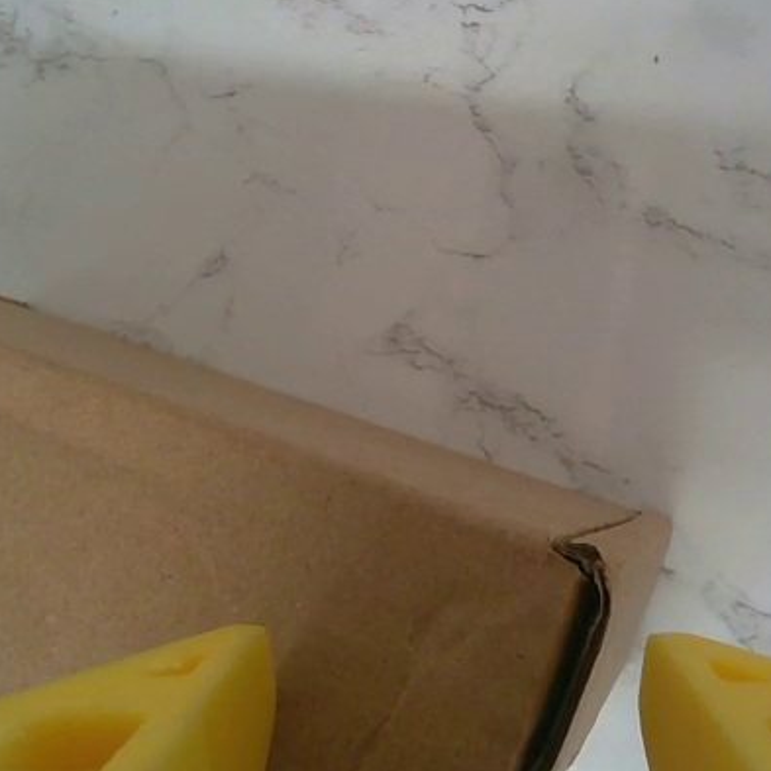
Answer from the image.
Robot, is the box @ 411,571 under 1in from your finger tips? yes
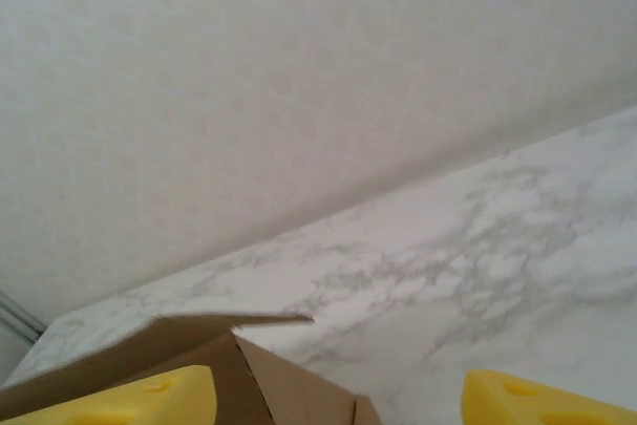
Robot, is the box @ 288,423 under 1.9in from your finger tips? no
